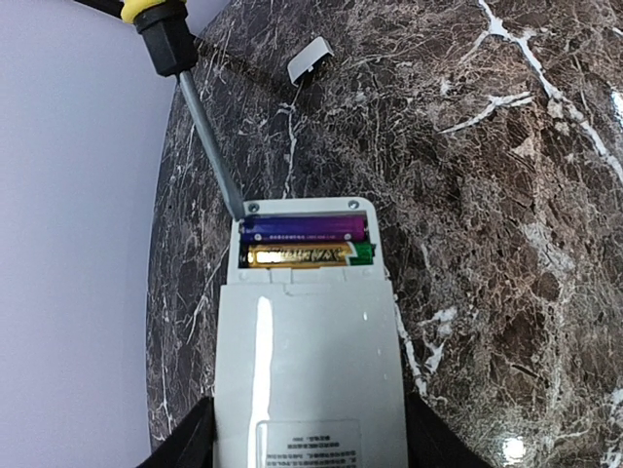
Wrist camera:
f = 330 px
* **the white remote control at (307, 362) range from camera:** 0.09 m
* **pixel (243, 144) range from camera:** 0.39 m
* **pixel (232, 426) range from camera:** 0.08 m
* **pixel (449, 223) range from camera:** 0.20 m
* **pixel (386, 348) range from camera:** 0.09 m
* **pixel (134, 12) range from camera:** 0.06 m
